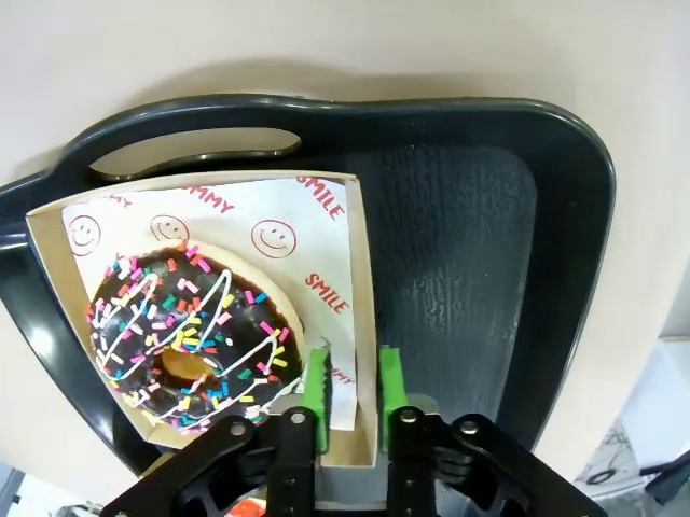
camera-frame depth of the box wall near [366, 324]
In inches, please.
I'd estimate 5.8 in.

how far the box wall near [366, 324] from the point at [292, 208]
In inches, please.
Roughly 2.0 in.

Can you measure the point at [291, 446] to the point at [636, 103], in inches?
That's roughly 6.4 in.

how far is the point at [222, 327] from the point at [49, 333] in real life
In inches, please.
About 5.7 in apart.

